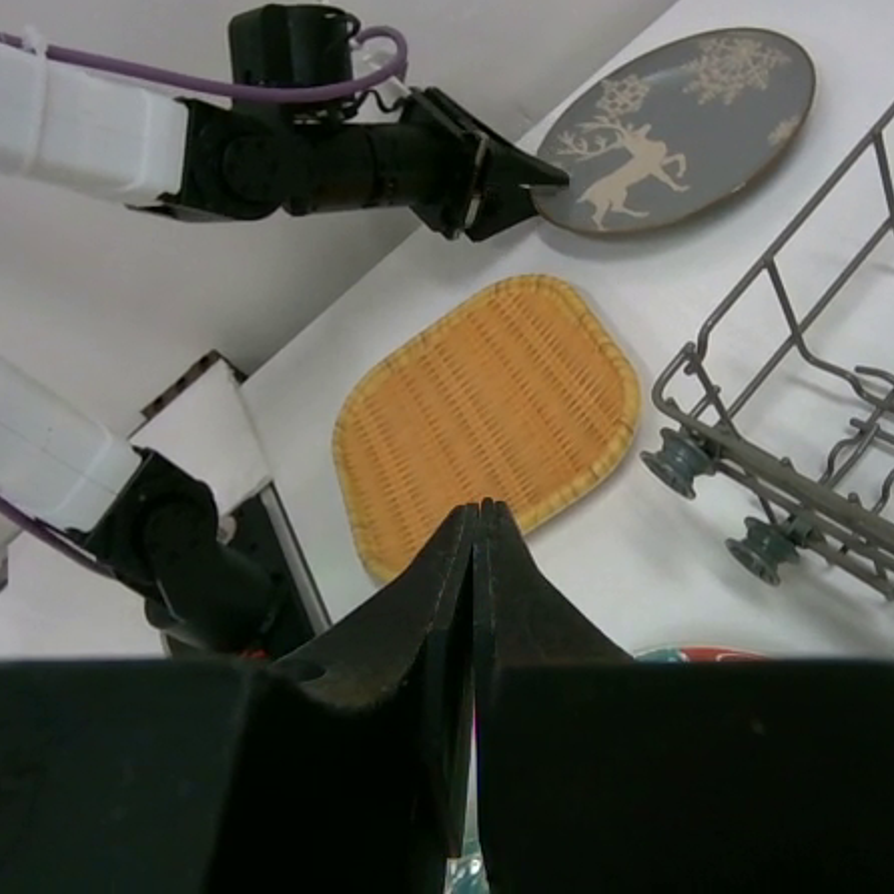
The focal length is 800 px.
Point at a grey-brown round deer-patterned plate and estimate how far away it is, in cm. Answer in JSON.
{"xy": [676, 131], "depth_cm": 57.8}
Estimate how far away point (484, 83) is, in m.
0.70
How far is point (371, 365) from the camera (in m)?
0.62
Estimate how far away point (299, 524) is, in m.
0.56
